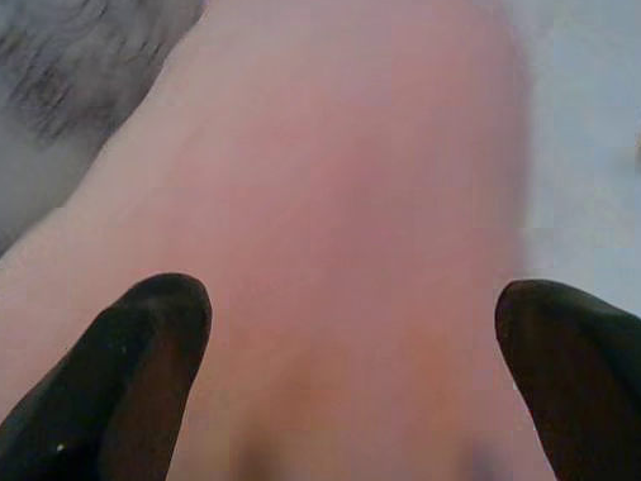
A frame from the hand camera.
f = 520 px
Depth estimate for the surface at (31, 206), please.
roughly 29 centimeters
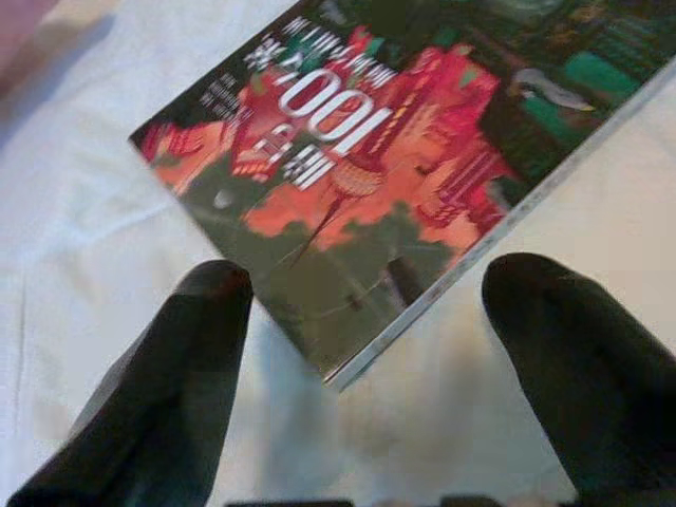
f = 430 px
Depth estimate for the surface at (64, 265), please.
roughly 17 centimeters
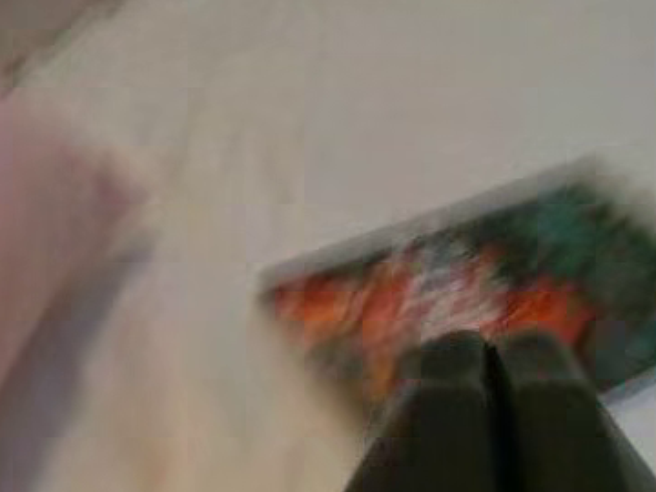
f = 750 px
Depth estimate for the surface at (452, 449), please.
roughly 7 centimeters
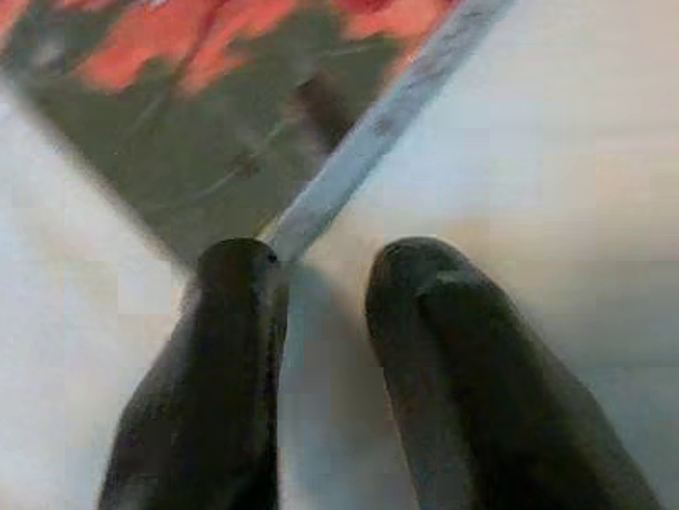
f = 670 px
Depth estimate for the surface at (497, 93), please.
roughly 10 centimeters
